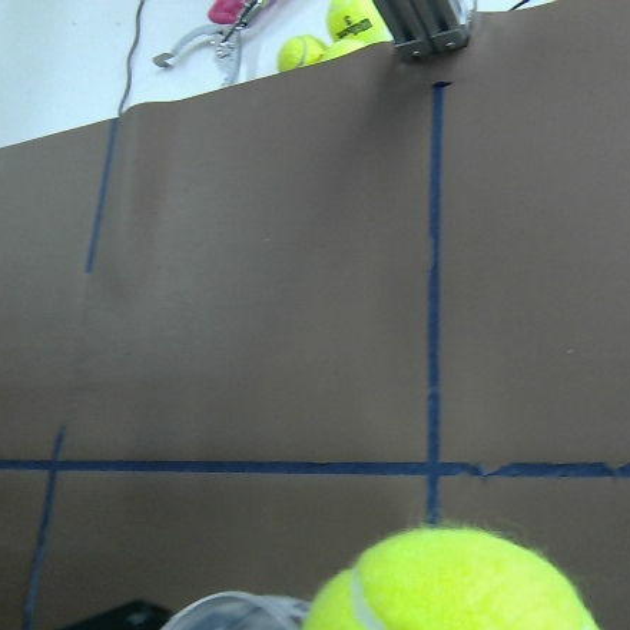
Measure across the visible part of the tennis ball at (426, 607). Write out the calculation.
Real size ≈ 5.6 cm
Edge pixels: (311, 607), (584, 607)
Size in pixels = 584 − 311 = 273 px
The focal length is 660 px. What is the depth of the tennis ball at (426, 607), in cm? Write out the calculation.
Distance = focal length × real size / size in pixels = 660 × 5.6 / 273 = 13.5 cm
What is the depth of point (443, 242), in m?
0.552
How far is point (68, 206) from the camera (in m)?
0.765
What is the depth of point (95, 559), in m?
0.609
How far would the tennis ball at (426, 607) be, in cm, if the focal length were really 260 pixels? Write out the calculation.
Distance = focal length × real size / size in pixels = 260 × 5.6 / 273 = 5.3 cm
